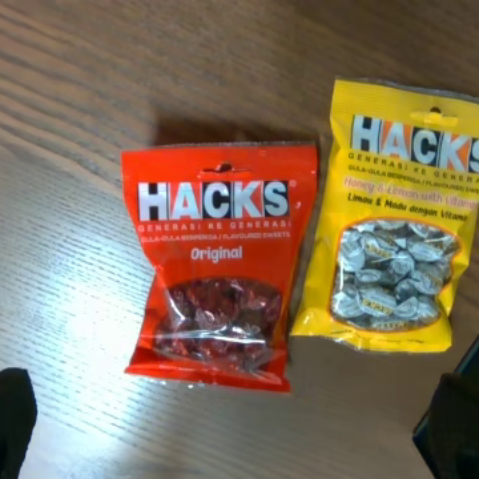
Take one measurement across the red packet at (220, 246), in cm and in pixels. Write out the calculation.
True span ≈ 15.1 cm
Edge pixels: (220, 145), (220, 383)
Apparent span = 383 - 145 = 238 px
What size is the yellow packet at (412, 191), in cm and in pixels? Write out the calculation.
True span ≈ 16.6 cm
Edge pixels: (386, 350), (430, 91)
Apparent span = √((430 - 386)² + (350 - 91)²) = 263 px
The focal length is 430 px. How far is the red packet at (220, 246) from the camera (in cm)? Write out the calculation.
Depth = focal length · true span / apparent span = 430 · 15.1 / 238 = 27.3 cm
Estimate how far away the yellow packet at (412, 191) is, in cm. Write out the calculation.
Depth = focal length · true span / apparent span = 430 · 16.6 / 263 = 27.1 cm
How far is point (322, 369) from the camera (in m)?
0.313
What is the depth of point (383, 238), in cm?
26.0
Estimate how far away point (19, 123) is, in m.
0.263
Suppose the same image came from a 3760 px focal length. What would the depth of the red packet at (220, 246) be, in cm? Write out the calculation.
Depth = focal length · true span / apparent span = 3760 · 15.1 / 238 = 238.6 cm
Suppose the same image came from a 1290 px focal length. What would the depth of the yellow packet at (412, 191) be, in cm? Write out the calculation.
Depth = focal length · true span / apparent span = 1290 · 16.6 / 263 = 81.4 cm
